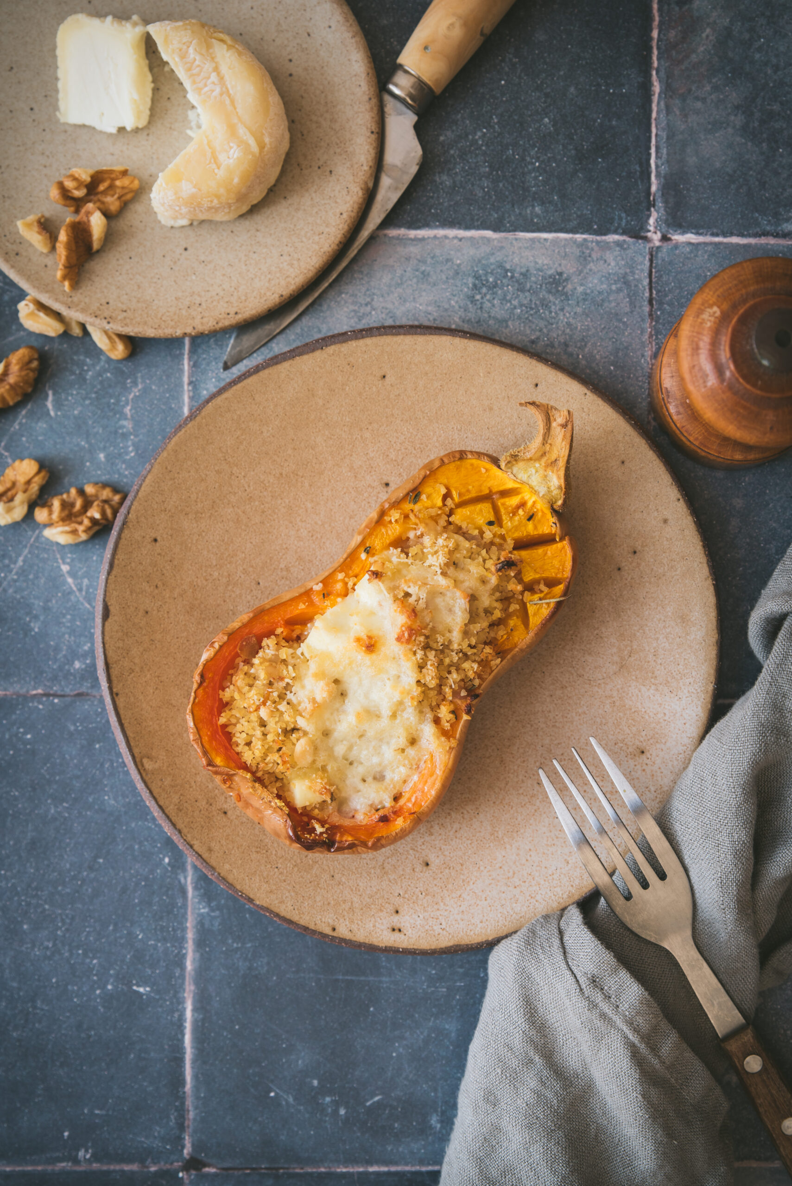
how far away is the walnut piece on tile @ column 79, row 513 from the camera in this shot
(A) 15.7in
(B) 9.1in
(A)

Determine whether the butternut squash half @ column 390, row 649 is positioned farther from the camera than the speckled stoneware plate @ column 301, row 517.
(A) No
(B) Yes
(A)

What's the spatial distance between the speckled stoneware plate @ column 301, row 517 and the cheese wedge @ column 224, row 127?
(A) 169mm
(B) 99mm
(A)

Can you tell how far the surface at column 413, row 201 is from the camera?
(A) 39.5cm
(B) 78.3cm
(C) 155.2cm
(A)

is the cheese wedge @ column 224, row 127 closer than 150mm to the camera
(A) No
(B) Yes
(A)

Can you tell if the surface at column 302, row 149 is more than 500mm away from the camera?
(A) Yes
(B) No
(B)

